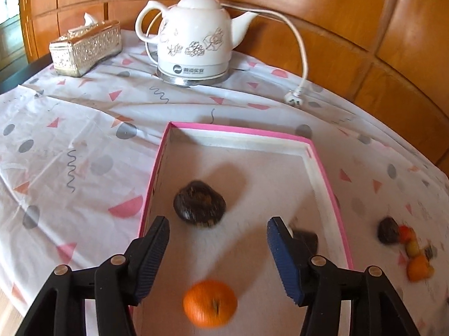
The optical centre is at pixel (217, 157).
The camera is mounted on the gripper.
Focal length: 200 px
Operator: Tell me the coordinates of the white kettle in the camera's frame of reference, where the axes are x forward, y left, z up, in millimeters.
Robot: (291, 33, 214)
